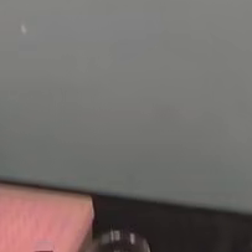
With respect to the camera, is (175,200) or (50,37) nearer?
(50,37)

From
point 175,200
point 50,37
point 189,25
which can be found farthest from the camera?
point 175,200

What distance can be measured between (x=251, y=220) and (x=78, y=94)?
38.0 cm

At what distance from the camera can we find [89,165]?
2.511ft

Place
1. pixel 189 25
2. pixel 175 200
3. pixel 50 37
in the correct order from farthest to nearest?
pixel 175 200 > pixel 50 37 > pixel 189 25

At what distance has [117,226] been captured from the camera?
392 millimetres

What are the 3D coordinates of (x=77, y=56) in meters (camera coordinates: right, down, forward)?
(-0.068, -0.099, 0.686)

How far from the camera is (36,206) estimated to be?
33.5cm

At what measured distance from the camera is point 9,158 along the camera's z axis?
31.25 inches

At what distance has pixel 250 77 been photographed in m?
0.65

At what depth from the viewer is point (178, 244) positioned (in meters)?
0.37

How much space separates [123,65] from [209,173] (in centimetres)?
20.4

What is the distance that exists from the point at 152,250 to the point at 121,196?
6.9 centimetres

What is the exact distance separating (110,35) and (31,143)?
225 mm

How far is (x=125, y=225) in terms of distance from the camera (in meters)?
0.39

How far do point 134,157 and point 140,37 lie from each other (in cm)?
18.7

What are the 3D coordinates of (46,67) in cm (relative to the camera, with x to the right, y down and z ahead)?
(-11.5, -8.5, 70.4)

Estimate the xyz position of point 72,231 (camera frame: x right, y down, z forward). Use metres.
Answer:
(-0.034, 0.066, 0.314)

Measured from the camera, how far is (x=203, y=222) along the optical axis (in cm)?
39.3

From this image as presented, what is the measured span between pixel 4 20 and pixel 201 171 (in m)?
0.36

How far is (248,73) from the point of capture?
0.64 meters

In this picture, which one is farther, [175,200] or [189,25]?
[175,200]
